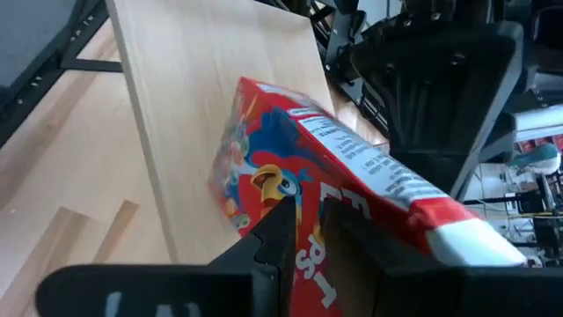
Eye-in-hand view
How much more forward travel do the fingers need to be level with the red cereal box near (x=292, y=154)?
9 mm
